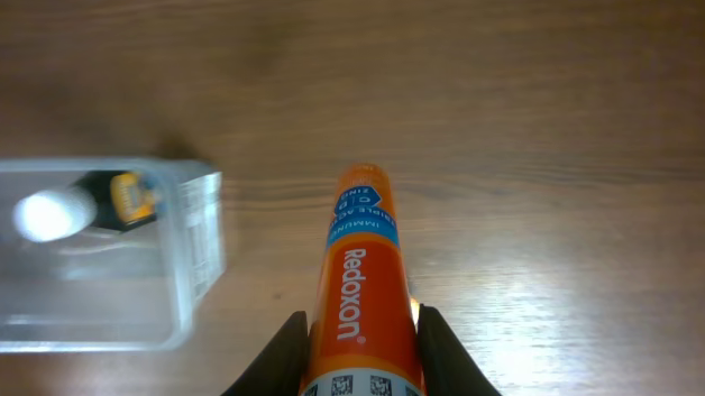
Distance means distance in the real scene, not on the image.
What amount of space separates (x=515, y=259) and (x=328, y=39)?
25.2 centimetres

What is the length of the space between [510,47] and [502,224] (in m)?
0.149

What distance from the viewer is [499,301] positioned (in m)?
0.338

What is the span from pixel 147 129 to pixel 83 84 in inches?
2.59

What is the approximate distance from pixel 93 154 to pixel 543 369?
46.7 cm

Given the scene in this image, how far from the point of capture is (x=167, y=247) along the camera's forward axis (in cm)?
23.3

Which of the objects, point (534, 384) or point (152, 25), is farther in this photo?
point (534, 384)

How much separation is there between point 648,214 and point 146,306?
0.470 meters

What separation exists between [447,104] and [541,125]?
81mm

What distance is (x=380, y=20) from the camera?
11.52 inches

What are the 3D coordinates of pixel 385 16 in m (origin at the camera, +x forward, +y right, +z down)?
(0.292, 0.027, -0.146)

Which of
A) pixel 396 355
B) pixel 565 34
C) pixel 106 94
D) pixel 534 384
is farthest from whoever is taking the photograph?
pixel 534 384

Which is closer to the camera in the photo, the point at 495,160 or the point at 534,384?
the point at 495,160

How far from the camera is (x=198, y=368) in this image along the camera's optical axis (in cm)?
36.5

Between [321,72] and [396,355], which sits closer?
[396,355]

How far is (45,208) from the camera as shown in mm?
212

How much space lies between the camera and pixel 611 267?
1.073 ft

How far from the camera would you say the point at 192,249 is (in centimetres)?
25.9

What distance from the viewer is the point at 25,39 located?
305 millimetres

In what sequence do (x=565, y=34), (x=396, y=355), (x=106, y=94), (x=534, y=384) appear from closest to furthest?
(x=396, y=355) < (x=565, y=34) < (x=106, y=94) < (x=534, y=384)

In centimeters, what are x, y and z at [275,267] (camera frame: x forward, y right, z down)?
(33.9, -7.2, 6.5)

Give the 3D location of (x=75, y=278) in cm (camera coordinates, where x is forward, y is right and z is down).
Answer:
(35.0, -27.0, 7.9)

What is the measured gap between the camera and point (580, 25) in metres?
0.289
